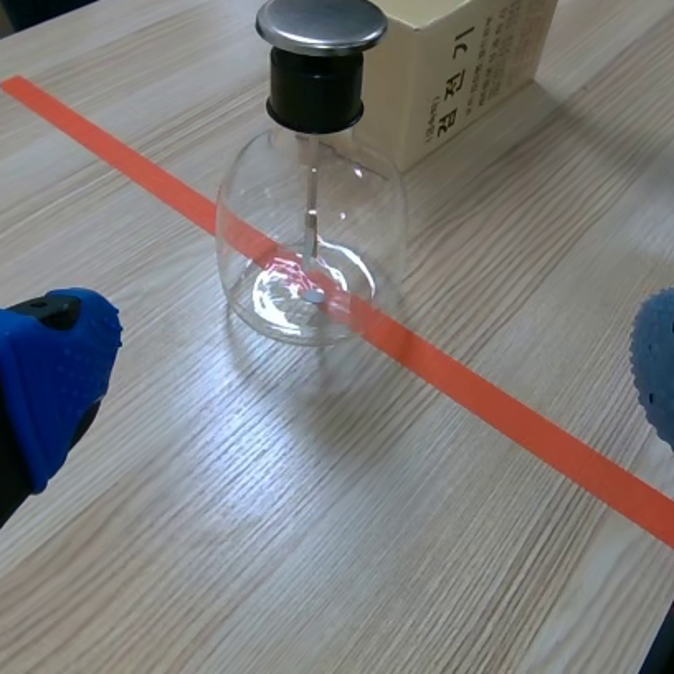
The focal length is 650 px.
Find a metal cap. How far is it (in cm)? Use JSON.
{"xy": [304, 22], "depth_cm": 23.6}
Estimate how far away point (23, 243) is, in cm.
37.4
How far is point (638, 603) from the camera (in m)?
0.252
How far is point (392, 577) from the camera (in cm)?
25.7
